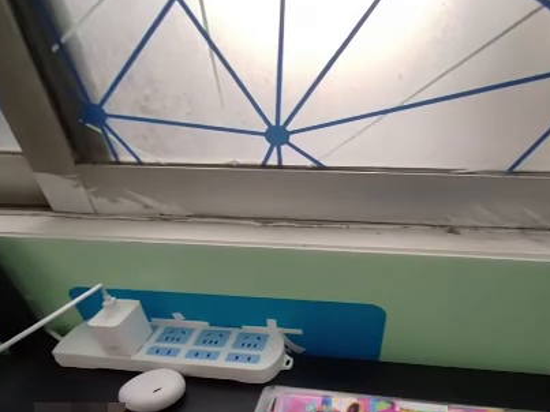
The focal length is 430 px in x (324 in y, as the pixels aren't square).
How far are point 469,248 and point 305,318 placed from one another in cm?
18.8

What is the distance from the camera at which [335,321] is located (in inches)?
16.82

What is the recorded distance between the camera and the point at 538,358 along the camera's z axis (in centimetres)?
40.2

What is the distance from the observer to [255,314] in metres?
0.442

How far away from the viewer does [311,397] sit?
11.72 inches

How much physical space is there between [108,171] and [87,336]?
226 mm

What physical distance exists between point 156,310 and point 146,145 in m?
0.223

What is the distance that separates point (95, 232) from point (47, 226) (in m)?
0.059

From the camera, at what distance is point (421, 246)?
1.223 feet

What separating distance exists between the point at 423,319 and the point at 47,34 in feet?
1.518

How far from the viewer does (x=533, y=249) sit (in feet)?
1.155

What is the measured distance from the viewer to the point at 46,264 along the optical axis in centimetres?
44.3

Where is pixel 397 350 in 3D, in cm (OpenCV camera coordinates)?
(13.3, 20.4, 42.7)

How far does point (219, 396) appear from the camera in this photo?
15.26 inches

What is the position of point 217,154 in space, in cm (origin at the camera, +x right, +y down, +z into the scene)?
(-5.4, -6.1, 44.7)

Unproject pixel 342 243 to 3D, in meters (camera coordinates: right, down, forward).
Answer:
(0.061, 0.044, 0.391)

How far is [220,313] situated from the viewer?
0.452 metres
